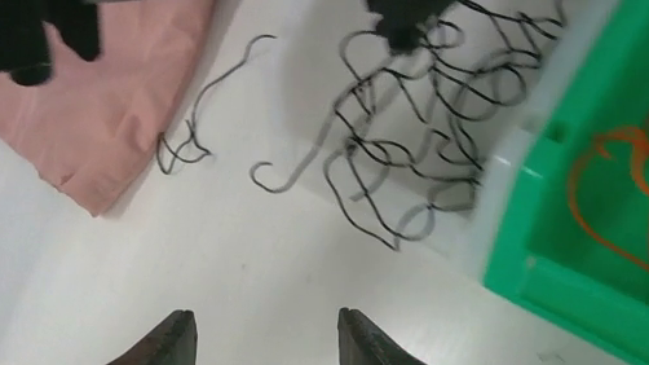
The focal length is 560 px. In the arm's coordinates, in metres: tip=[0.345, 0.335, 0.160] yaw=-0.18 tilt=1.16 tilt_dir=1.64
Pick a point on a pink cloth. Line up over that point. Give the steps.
Pink cloth: pixel (80, 123)
Where the gripper would land: (411, 343)
Error right in the image ~ -0.215 m
Error up in the image ~ 0.154 m
Image right, in the arm's axes = (cos(yaw), sin(yaw)) = (cos(-0.18), sin(-0.18)) = (0.984, -0.179)
Image up, in the arm's axes = (-sin(yaw), cos(yaw)) = (0.179, 0.984)
Move = error right * image right + error up * image up = -0.215 * (0.984, -0.179) + 0.154 * (0.179, 0.984) = (-0.184, 0.190) m
Goal = tip + move = (0.345, 0.335) + (-0.184, 0.190) = (0.161, 0.525) m
Distance to move = sqrt((-0.184)**2 + 0.190**2) = 0.264 m
Already lined up (within 0.02 m)? 0.264 >= 0.02, so no
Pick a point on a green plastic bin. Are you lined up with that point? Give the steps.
Green plastic bin: pixel (556, 272)
Where the gripper would land: (411, 343)
Error right in the image ~ 0.068 m
Error up in the image ~ 0.023 m
Image right, in the arm's axes = (cos(yaw), sin(yaw)) = (cos(-0.18), sin(-0.18)) = (0.984, -0.179)
Image up, in the arm's axes = (-sin(yaw), cos(yaw)) = (0.179, 0.984)
Move = error right * image right + error up * image up = 0.068 * (0.984, -0.179) + 0.023 * (0.179, 0.984) = (0.071, 0.010) m
Goal = tip + move = (0.345, 0.335) + (0.071, 0.010) = (0.416, 0.345) m
Distance to move = sqrt(0.071**2 + 0.010**2) = 0.072 m
Lined up (within 0.02 m)? 0.072 >= 0.02, so no
